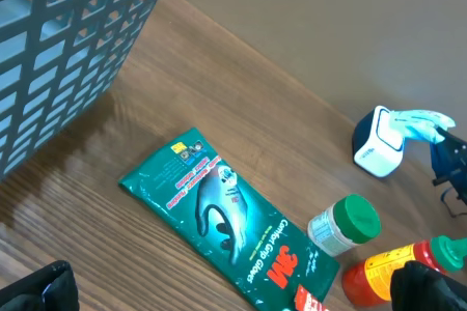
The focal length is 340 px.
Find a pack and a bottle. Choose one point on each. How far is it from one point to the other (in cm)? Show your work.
Pack: pixel (187, 184), depth ≈ 41.3 cm
Bottle: pixel (346, 226), depth ≈ 44.4 cm
Difference in the image plane ≈ 21.3 cm
Depth difference = 44.4 − 41.3 = 3.1 cm
Distance = √(difference in the image plane² + depth difference²) = √(21.3² + 3.1²) = 21.5 cm
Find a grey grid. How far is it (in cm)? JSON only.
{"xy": [11, 118], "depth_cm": 24.2}
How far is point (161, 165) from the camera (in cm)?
41.1
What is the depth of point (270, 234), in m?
0.443
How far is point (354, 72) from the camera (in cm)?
72.5
